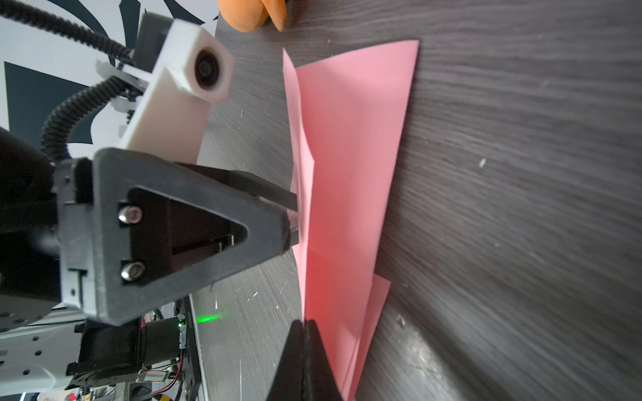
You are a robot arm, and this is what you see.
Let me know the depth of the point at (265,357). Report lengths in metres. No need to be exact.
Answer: Approx. 0.20 metres
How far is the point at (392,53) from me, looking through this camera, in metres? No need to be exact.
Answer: Approx. 0.11 metres
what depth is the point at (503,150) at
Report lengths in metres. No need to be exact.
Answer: Approx. 0.08 metres
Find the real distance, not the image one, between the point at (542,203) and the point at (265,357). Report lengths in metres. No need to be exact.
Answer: Approx. 0.21 metres
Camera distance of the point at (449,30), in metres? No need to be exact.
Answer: Approx. 0.09 metres
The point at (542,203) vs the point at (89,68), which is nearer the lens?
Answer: The point at (542,203)
